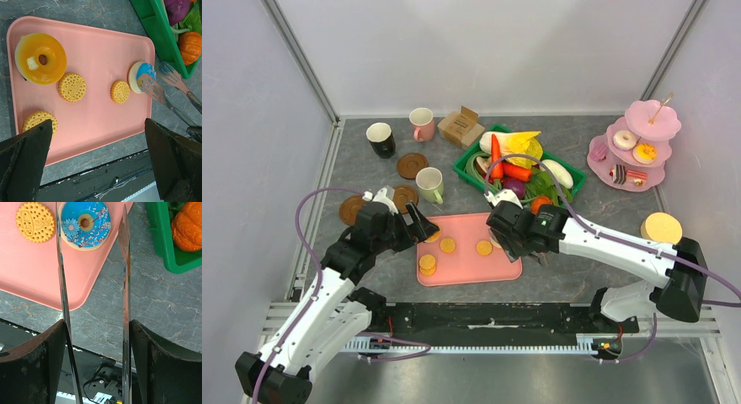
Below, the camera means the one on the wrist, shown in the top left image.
Question: Estimate the orange iced donut located at (40, 59)'s real width, not how big it looks in the image. Tell me briefly.
Answer: About 65 millimeters across.

